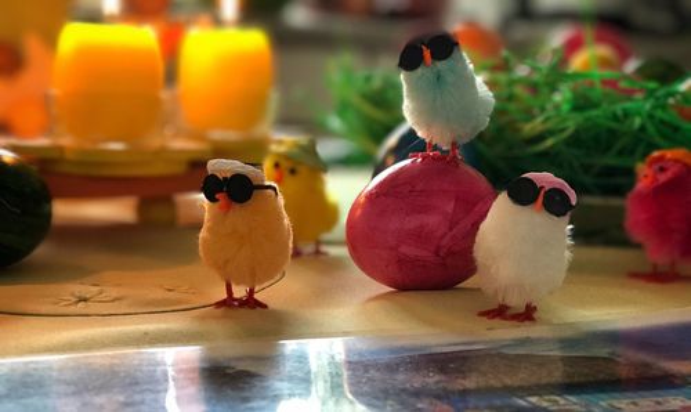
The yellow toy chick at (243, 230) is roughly 3 cm across.
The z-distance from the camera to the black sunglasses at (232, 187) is 53 cm.
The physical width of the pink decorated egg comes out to 4 cm.
